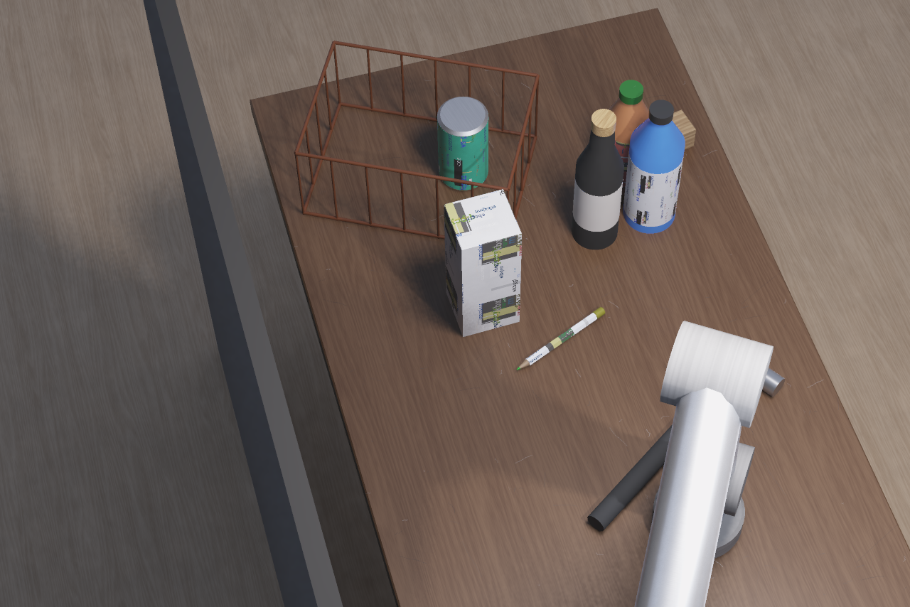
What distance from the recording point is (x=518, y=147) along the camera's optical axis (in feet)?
7.883

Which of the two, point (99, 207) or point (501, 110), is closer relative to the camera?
point (501, 110)

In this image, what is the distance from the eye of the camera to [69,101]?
3411 mm

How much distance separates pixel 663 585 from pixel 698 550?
4.6cm

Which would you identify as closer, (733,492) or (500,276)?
(733,492)

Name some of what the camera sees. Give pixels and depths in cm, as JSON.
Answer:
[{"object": "pencil", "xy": [562, 337], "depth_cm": 238.7}, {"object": "can", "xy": [463, 141], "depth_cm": 243.9}]

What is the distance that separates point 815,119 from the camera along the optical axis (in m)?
3.367

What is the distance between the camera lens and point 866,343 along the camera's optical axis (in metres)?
3.106

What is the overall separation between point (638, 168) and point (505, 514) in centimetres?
47.0

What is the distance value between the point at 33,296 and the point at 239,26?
0.669 meters

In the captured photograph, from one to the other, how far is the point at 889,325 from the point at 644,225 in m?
0.811

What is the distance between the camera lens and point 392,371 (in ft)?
7.791

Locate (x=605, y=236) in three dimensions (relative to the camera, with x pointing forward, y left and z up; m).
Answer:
(2.453, -0.193, 0.086)

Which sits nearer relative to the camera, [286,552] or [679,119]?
[286,552]

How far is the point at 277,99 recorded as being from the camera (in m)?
2.620

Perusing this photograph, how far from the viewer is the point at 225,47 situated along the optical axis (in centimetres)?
347.6

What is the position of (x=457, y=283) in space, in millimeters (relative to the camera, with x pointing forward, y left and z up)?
(2334, -3, 25)

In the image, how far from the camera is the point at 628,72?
2.640 m
